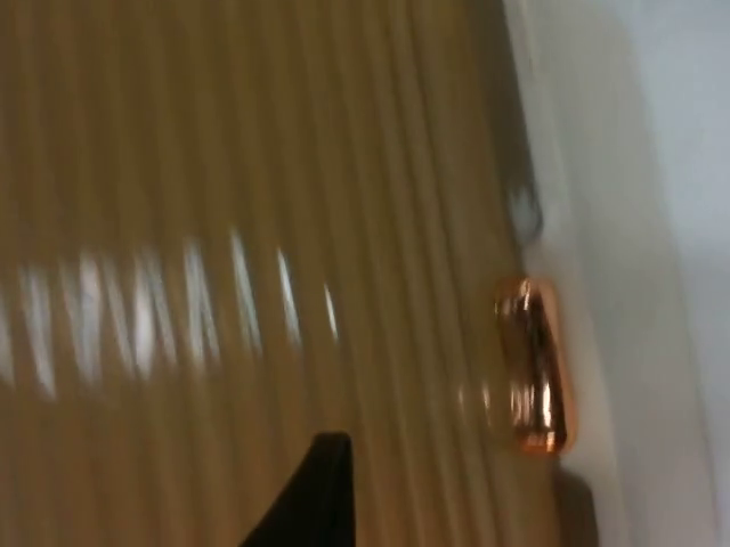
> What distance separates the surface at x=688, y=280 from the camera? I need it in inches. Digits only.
11.0
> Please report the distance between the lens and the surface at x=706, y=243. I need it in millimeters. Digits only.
275
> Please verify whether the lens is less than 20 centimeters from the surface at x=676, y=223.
no
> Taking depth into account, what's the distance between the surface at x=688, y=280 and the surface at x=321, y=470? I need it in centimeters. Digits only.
22.5
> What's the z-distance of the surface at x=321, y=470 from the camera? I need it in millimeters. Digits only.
101
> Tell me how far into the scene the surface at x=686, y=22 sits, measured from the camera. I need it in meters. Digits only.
0.276
